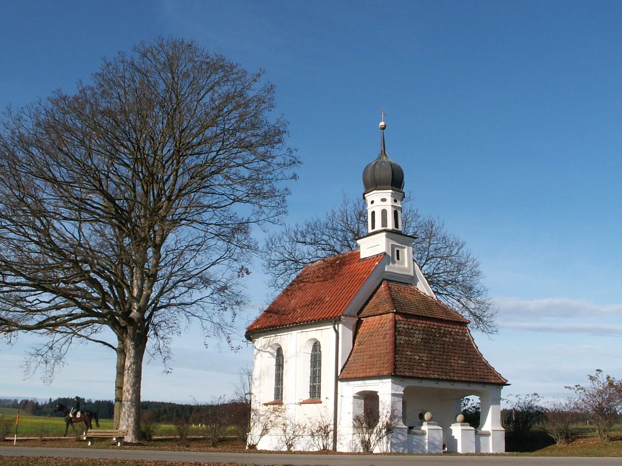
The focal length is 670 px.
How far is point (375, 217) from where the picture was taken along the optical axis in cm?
3055

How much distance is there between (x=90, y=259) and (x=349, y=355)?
34.6 feet

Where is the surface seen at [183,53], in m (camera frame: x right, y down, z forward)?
(-4.89, -6.92, 25.87)

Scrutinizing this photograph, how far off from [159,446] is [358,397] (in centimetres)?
736

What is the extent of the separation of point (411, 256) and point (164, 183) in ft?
37.2

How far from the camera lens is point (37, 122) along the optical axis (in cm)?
2372

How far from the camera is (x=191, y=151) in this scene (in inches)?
1038

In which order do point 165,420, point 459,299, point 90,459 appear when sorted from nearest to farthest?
point 90,459 < point 459,299 < point 165,420

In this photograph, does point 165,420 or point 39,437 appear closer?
point 39,437

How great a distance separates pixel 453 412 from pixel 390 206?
941 cm

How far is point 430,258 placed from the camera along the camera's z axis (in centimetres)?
3668

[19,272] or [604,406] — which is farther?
[604,406]

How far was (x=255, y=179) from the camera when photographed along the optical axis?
2657 cm

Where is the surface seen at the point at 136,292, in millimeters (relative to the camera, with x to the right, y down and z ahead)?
(-6597, 2242, 25444)

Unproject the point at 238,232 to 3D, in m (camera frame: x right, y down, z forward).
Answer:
(-2.76, 0.00, 25.66)

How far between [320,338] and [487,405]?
23.5ft

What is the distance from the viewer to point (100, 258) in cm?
2298

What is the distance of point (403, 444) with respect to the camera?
23001 millimetres

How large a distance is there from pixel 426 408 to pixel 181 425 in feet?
35.4

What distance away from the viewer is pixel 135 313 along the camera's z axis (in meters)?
25.1

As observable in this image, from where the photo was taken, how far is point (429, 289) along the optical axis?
3017 cm

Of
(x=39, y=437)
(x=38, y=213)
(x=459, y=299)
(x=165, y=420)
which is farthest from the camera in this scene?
(x=165, y=420)
